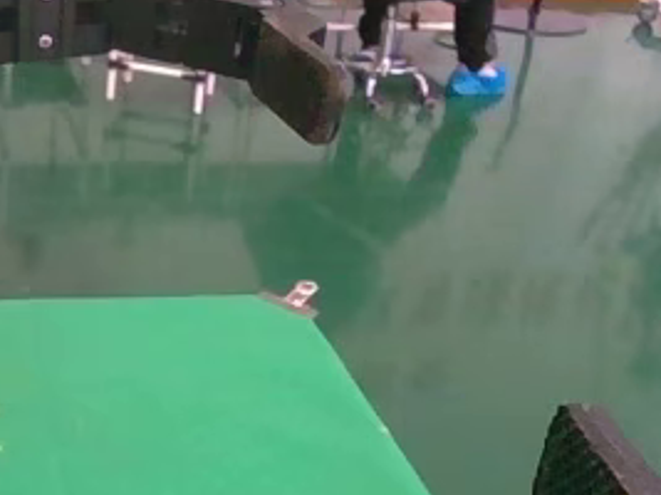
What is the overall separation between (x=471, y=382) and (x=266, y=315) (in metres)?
1.45

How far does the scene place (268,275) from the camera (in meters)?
3.04

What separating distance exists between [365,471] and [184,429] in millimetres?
184

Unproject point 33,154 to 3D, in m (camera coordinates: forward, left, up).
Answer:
(3.657, 1.022, 0.324)

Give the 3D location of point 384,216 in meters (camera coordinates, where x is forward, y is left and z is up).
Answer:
(3.447, -0.153, 0.090)

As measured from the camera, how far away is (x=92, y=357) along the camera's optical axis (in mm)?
1172

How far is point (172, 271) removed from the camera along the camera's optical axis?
3.03 meters

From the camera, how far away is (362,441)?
1080 millimetres

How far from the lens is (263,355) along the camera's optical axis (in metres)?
1.21

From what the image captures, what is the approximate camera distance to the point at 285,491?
999mm

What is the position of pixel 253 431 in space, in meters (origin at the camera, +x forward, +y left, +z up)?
(1.074, 0.078, -0.184)

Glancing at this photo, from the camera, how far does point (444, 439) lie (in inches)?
96.17

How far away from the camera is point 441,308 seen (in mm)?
2974

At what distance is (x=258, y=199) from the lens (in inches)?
137.73
